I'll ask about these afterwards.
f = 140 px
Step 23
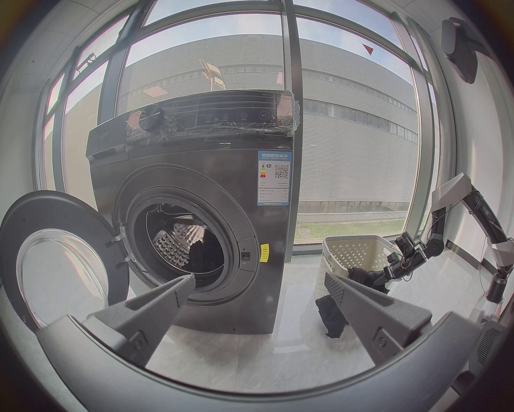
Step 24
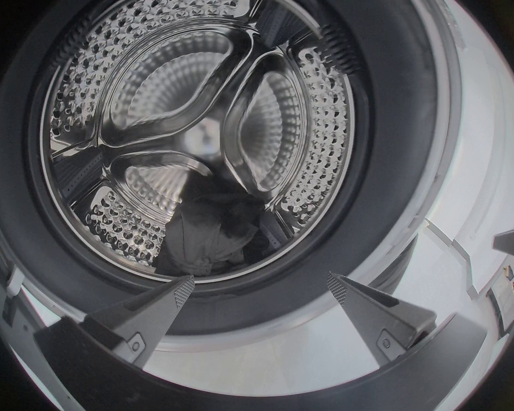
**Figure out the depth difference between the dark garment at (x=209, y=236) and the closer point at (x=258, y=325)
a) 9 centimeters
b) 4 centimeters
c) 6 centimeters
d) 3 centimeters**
a) 9 centimeters

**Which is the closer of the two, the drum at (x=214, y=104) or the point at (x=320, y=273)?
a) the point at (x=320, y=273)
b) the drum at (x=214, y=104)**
a) the point at (x=320, y=273)

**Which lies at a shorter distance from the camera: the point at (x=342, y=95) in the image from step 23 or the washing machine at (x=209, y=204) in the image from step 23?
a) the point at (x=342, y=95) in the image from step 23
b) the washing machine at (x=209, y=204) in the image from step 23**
b) the washing machine at (x=209, y=204) in the image from step 23

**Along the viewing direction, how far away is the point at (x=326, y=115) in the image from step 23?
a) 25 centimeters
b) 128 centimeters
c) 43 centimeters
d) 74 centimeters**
d) 74 centimeters

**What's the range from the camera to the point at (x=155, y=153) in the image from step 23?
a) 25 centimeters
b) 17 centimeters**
a) 25 centimeters

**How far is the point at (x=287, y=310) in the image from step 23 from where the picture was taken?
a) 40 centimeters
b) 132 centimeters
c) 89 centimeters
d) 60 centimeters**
d) 60 centimeters

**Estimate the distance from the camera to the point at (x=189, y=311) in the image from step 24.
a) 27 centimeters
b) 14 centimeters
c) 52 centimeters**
b) 14 centimeters

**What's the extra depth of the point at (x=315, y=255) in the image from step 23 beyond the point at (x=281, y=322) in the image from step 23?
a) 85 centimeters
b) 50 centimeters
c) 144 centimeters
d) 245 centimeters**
b) 50 centimeters

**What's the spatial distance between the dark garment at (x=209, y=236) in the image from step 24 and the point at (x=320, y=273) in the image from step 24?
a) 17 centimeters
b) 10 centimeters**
a) 17 centimeters

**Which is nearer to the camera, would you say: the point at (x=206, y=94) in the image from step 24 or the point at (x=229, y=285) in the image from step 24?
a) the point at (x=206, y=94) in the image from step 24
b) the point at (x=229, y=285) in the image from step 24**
b) the point at (x=229, y=285) in the image from step 24

